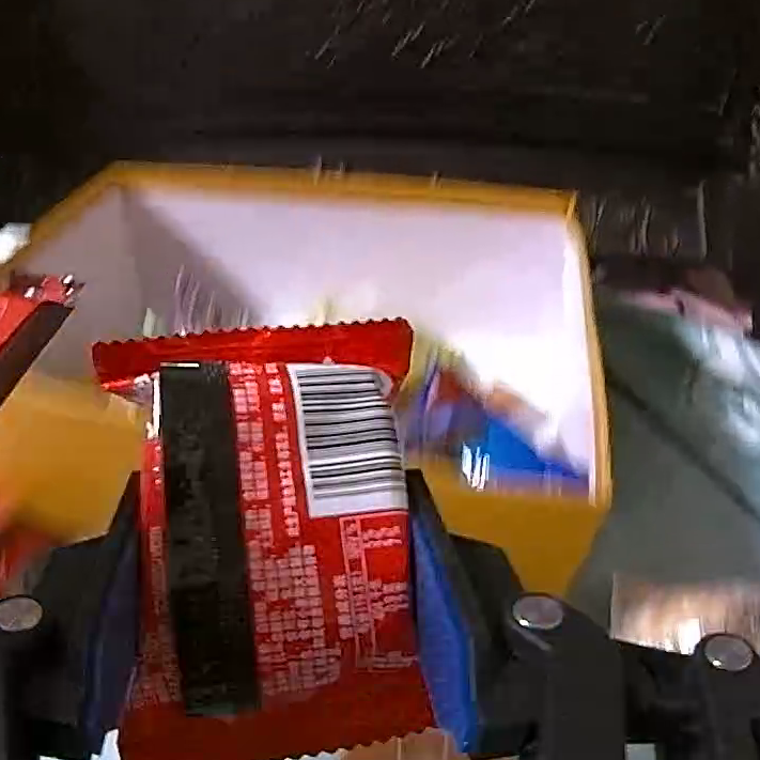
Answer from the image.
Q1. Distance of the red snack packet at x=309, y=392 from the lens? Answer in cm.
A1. 11.2 cm

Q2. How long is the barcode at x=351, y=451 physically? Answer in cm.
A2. 2.6 cm

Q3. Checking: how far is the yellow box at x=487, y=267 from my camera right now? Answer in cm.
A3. 40.3 cm

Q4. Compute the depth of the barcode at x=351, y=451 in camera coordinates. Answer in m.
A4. 0.107 m

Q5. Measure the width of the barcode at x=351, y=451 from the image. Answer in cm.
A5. 1.7 cm

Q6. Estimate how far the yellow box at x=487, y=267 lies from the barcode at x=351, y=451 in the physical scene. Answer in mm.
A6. 324 mm

